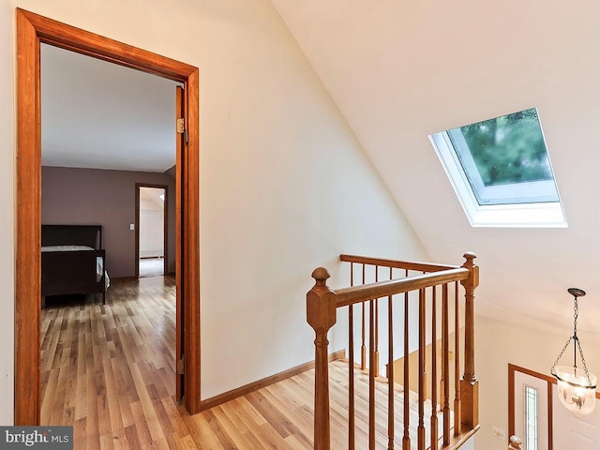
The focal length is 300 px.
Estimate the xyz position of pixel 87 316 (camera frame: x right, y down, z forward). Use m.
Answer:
(-2.50, 1.08, 3.55)

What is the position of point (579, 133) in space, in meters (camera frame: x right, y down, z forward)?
(1.62, -0.53, 1.74)

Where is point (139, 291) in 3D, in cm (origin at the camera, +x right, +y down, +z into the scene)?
(-264, 108, 495)

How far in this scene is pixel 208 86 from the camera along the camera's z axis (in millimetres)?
1814

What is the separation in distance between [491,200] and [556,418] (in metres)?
2.86

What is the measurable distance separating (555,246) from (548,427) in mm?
2608

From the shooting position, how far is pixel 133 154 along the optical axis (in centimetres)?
490

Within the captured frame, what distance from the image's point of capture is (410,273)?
313 cm

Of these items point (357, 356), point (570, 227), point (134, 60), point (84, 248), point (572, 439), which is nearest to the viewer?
point (134, 60)

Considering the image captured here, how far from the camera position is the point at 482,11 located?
63.1 inches

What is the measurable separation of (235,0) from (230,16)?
132 millimetres

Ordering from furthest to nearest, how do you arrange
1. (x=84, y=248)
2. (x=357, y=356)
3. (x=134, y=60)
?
(x=84, y=248) > (x=357, y=356) > (x=134, y=60)

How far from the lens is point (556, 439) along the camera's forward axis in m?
3.46

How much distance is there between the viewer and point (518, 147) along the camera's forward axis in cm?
232

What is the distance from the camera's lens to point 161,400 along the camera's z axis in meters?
1.89

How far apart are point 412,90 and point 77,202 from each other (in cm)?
611

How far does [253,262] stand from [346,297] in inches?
40.8

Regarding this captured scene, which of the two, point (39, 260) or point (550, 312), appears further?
point (550, 312)

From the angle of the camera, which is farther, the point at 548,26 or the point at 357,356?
the point at 357,356

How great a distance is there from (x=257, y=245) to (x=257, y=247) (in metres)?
0.02

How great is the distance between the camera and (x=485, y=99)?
6.35 feet

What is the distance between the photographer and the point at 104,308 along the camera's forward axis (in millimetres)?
3881

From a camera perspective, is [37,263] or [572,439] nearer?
[37,263]
